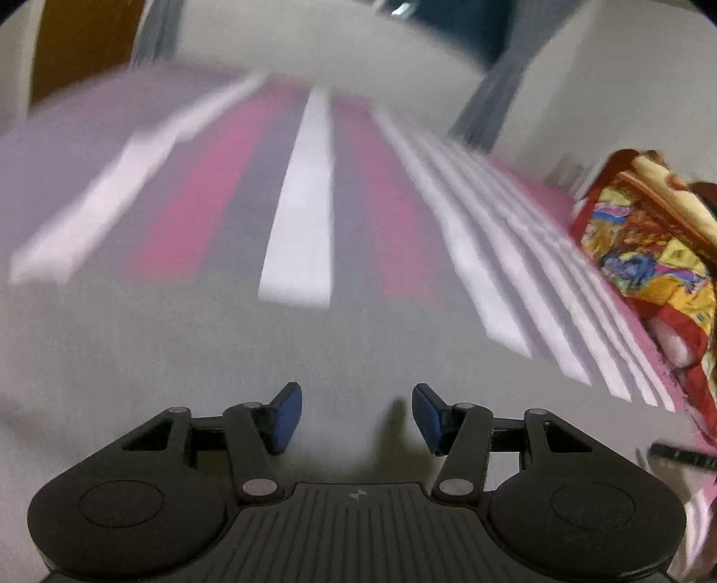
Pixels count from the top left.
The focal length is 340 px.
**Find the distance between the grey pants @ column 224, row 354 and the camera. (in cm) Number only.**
17.5

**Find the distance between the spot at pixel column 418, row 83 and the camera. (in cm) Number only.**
151.6

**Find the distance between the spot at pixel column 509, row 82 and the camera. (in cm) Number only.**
143.8

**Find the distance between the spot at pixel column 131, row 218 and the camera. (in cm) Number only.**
22.1

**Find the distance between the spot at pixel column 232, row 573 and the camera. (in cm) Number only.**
3.8

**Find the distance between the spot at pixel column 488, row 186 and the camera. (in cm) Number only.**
74.2

